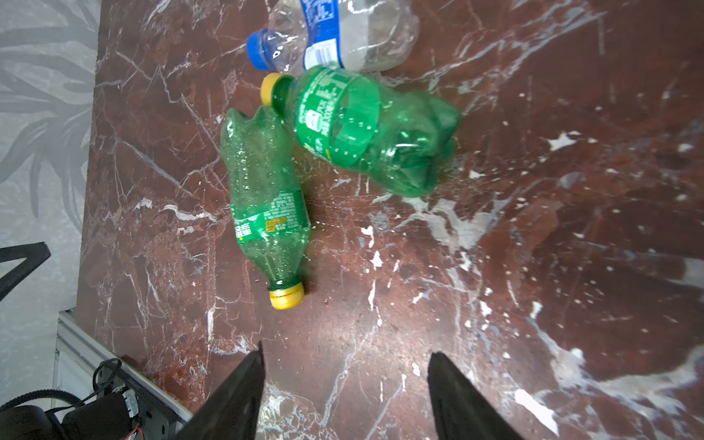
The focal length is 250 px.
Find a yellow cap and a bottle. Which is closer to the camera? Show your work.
Yellow cap: pixel (287, 298), depth ≈ 21.4 cm
Bottle: pixel (270, 214), depth ≈ 19.3 cm
Compare the depths: 19.3 < 21.4
Closer: bottle
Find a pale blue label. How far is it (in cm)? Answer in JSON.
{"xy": [319, 49], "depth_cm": 19.1}
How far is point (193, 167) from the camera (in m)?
0.322
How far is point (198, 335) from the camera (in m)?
0.307
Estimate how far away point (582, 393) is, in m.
0.146
